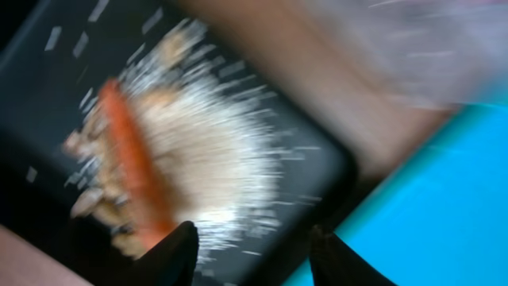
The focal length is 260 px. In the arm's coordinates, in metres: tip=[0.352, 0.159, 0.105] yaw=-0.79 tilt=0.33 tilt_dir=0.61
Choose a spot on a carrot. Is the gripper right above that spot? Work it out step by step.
Carrot: at (144, 183)
Spot straight below the gripper: (245, 169)
Gap right in the picture ≈ -0.074 m
Gap up in the picture ≈ -0.007 m
Picture right, in the arm's axes = (cos(yaw), sin(yaw)) = (cos(-0.79), sin(-0.79)) = (0.704, -0.710)
Picture up, in the arm's axes = (-sin(yaw), cos(yaw)) = (0.710, 0.704)
Move = gap right · picture right + gap up · picture up = -0.074 · (0.704, -0.710) + (-0.007) · (0.710, 0.704) = (-0.057, 0.048) m
Target = tip + move = (0.352, 0.159) + (-0.057, 0.048) = (0.295, 0.207) m
Length of the move = √((-0.057)² + 0.048²) = 0.075 m
Lined up (within 0.02 m)? 0.075 ≥ 0.02, so no
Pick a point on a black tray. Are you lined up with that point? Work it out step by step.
Black tray: at (48, 79)
Spot straight below the gripper: (245, 169)
Gap right in the picture ≈ -0.145 m
Gap up in the picture ≈ 0.067 m
Picture right, in the arm's axes = (cos(yaw), sin(yaw)) = (cos(-0.79), sin(-0.79)) = (0.704, -0.710)
Picture up, in the arm's axes = (-sin(yaw), cos(yaw)) = (0.710, 0.704)
Move = gap right · picture right + gap up · picture up = -0.145 · (0.704, -0.710) + 0.067 · (0.710, 0.704) = (-0.055, 0.150) m
Target = tip + move = (0.352, 0.159) + (-0.055, 0.150) = (0.297, 0.309) m
Length of the move = √((-0.055)² + 0.150²) = 0.160 m
Lined up (within 0.02 m)? 0.160 ≥ 0.02, so no
